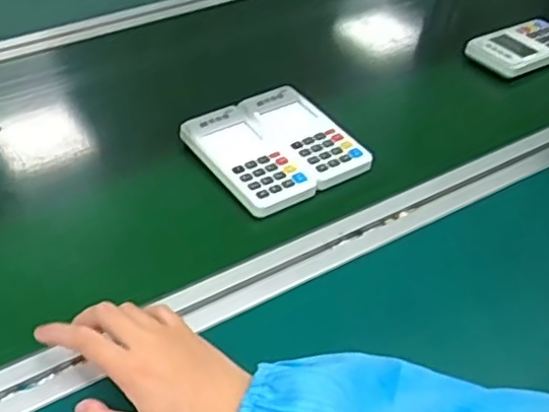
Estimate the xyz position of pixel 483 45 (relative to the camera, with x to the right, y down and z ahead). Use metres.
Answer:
(0.237, -0.185, 0.812)

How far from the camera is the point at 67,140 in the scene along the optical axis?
7.782 ft

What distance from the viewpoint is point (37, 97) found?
7.543ft

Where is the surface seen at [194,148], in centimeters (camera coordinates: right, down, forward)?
(-7.8, -5.5, 63.2)

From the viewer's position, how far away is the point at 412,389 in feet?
1.381

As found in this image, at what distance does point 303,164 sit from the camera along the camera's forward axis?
24.55 inches

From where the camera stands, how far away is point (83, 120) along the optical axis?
7.422 ft

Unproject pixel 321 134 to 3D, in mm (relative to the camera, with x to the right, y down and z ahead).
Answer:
(43, -69, 653)

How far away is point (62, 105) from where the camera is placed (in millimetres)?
2317

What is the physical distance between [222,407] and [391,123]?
1229 millimetres

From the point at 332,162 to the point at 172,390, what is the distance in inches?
11.83

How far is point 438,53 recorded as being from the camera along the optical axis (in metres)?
1.248

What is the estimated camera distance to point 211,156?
61.6cm

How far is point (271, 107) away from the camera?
2.227ft
